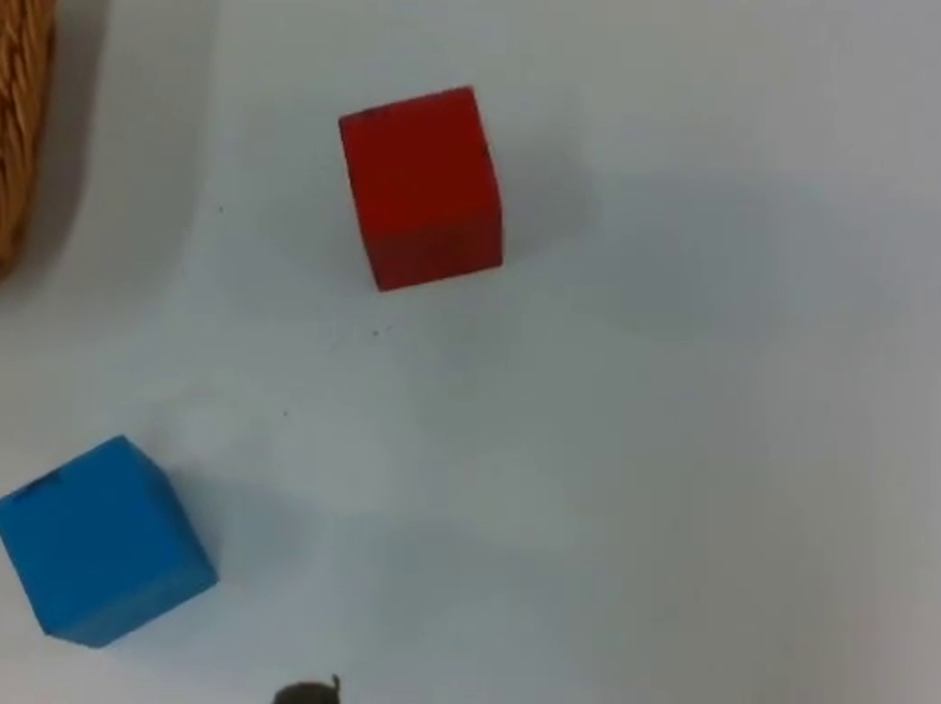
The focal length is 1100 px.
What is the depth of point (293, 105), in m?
0.45
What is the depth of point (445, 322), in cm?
41.3
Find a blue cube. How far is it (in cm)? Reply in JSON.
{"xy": [102, 542], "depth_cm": 35.1}
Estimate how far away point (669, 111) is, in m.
0.43
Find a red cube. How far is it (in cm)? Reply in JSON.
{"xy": [421, 186], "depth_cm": 37.4}
